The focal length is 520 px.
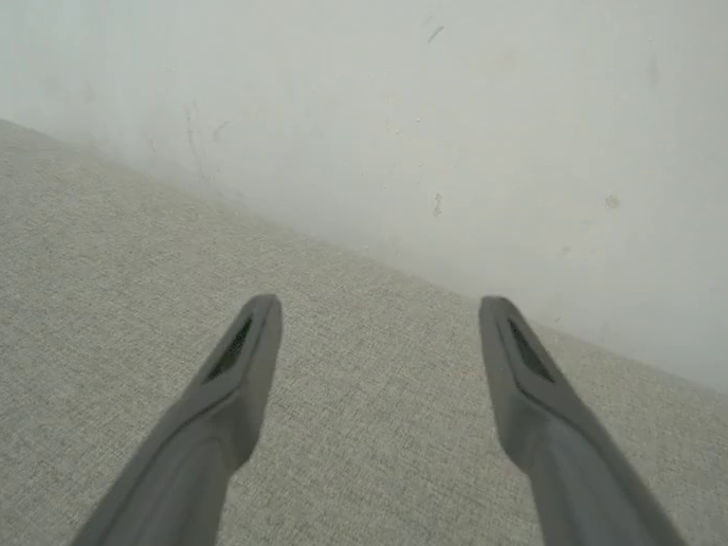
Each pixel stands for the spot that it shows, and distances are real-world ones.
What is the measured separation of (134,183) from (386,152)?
192mm

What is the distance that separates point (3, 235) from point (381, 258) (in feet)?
0.925

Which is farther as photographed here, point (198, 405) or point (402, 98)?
point (402, 98)

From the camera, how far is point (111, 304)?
249 millimetres

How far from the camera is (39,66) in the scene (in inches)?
23.10

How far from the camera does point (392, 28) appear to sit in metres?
0.368

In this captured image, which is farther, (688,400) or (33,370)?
(688,400)

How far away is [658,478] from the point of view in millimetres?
210

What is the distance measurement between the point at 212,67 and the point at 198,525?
0.465 metres

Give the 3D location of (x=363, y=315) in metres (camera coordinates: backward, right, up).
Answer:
(-0.278, -0.001, -0.022)

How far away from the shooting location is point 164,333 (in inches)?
9.37

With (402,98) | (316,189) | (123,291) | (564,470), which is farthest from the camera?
(316,189)

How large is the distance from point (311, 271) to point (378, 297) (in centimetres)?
4.4

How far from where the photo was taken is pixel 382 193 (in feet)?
1.447

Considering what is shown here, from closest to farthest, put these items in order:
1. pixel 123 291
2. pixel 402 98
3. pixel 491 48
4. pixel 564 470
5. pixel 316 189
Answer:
pixel 564 470
pixel 123 291
pixel 491 48
pixel 402 98
pixel 316 189

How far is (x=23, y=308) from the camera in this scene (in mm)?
238

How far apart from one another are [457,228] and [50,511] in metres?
0.328

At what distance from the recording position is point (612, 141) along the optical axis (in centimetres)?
33.3

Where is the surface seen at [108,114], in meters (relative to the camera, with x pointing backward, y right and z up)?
(-0.568, -0.280, 0.173)

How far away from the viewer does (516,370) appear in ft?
0.281

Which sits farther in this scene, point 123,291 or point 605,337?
point 605,337

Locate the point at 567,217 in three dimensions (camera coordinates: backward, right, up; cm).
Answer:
(-37.2, 14.7, 4.0)

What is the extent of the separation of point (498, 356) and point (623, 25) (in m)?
0.293
